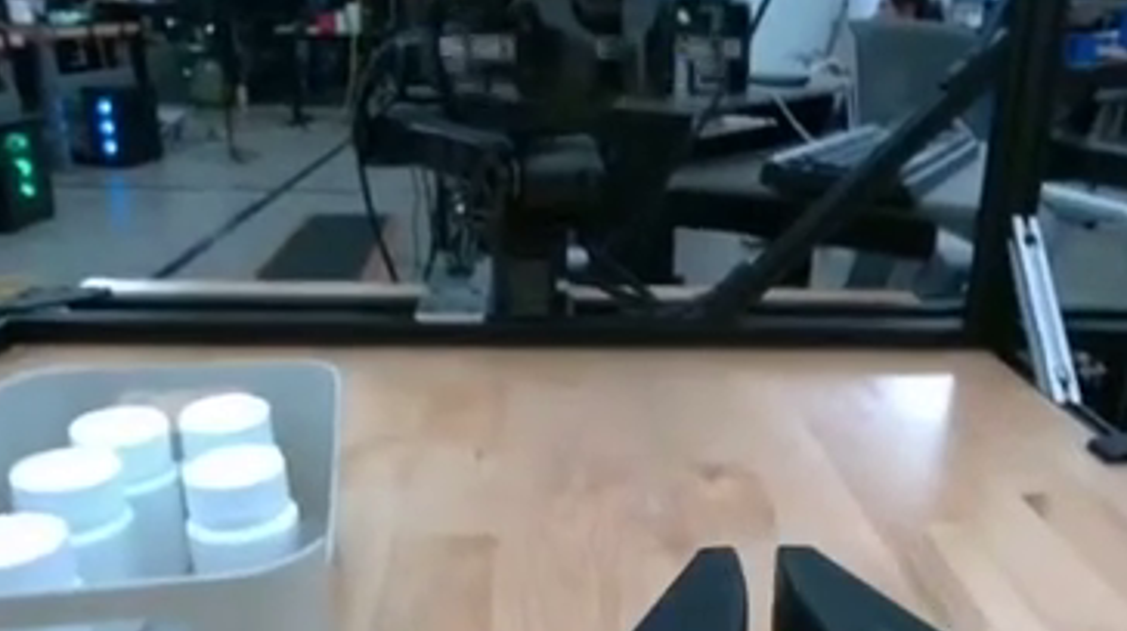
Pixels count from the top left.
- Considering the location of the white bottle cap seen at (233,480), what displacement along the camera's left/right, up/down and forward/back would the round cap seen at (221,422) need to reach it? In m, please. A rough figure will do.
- right: 0.02 meters, down: 0.02 meters, back: 0.04 meters
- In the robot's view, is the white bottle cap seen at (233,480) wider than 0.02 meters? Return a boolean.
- true
